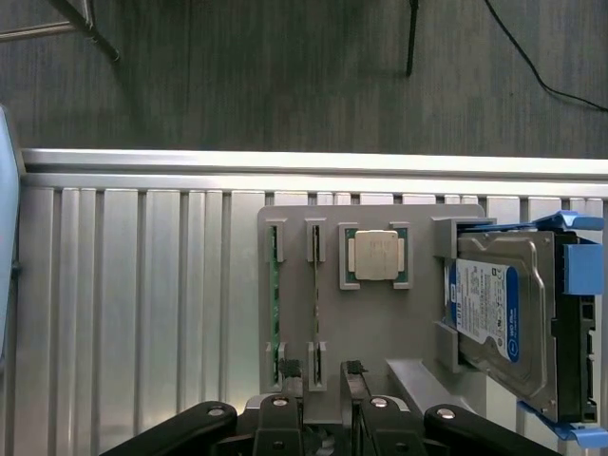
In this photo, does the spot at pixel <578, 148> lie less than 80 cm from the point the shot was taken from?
nope
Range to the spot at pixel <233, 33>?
120.6 cm
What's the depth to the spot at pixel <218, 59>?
120.1 cm
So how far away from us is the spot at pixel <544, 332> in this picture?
20.0 cm
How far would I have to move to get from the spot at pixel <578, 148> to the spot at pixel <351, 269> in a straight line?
129.3 cm
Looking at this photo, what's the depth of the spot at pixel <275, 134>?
119.8 cm
